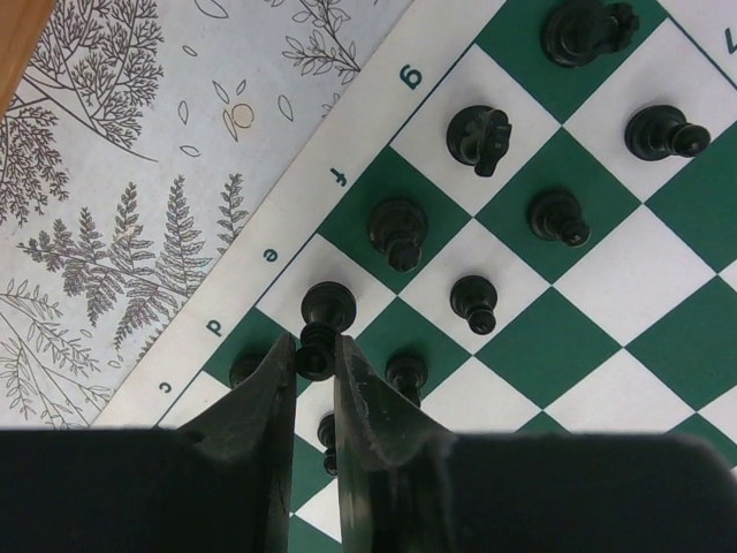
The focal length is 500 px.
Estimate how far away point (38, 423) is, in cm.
22.0
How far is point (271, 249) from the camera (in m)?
0.174
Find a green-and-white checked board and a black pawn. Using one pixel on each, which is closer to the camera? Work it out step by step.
Green-and-white checked board: at (646, 339), depth: about 17.3 cm
Black pawn: at (662, 135), depth: about 13.8 cm
Comparison: 13.8 < 17.3
Answer: black pawn
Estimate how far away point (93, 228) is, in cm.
17.9
